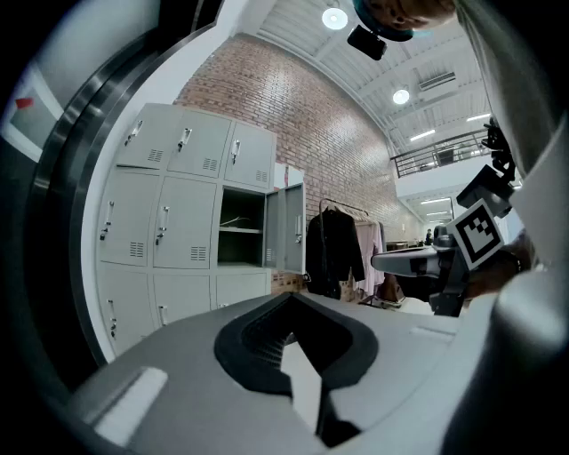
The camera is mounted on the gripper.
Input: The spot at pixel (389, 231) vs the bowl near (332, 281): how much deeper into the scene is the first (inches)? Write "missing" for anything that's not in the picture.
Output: missing
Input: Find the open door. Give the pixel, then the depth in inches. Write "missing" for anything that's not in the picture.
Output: (287, 227), 25.2 in
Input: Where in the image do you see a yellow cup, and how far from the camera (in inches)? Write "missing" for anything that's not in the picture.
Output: missing
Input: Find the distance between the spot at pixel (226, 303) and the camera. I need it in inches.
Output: Somewhere near 22.5 in.
